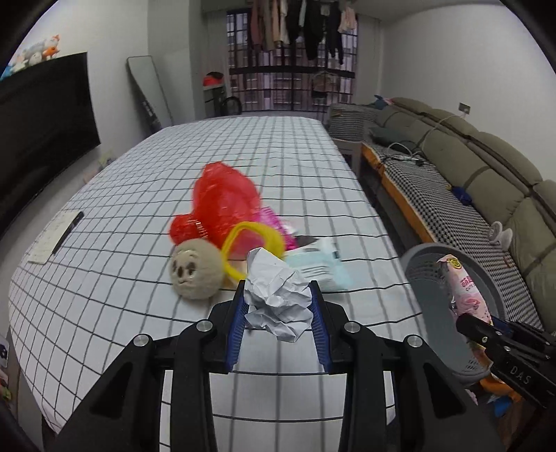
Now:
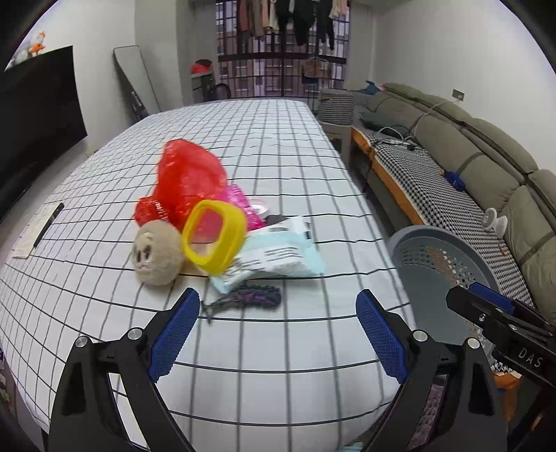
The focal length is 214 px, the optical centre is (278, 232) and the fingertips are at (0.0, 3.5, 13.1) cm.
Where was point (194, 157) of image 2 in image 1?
[231, 181]
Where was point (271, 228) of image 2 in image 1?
[304, 249]
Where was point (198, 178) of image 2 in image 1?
[235, 200]
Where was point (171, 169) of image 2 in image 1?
[211, 191]
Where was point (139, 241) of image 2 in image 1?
[180, 257]
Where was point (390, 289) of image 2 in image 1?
[405, 301]
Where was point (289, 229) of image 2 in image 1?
[320, 250]
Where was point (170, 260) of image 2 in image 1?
[215, 276]
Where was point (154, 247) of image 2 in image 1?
[199, 264]
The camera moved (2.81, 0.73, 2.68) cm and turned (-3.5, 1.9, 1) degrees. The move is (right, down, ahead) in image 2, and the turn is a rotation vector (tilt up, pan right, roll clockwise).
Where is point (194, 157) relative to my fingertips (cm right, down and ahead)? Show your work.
In image 1: (231, 181)
Lens distortion: too large to triangulate
Depth ~ 20.6 cm
Right of the camera ~ -9.0 cm
Down from the camera ~ -8.0 cm
Offset = (right, down, depth) - fingertips = (-9.0, -8.0, 20.6) - (0.0, 3.5, 13.1) = (-9.0, -11.5, 7.5) cm
Between the fingers? no
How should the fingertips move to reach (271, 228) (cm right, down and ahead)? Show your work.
In image 1: (304, 249)
Lens distortion: small
Corrected for the turn = (304, 249) rotated by (3.5, -1.9, -1) degrees = (297, 235)
Disparity in x = 297 - 271 = 26 px
Pixels from centre = 297 - 278 = 19 px
Depth = (focal length * move right - pixels from centre * move ahead) / disparity = (214 * 2.81 - 19 * 2.68) / 26 = (601.34 - 50.92) / 26 = 550.42 / 26 = 21.2 cm
Right of the camera = (x - centre x) * depth / focal length = (271 - 278) * 21.2 / 214 = -0.7 cm
Down from the camera = (y - centre y) * depth / focal length = (228 - 232) * 21.2 / 214 = -0.4 cm
Offset = (right, down, depth) - fingertips = (-0.7, -0.4, 21.2) - (0.0, 3.5, 13.1) = (-0.7, -3.9, 8.1) cm
Between the fingers? no
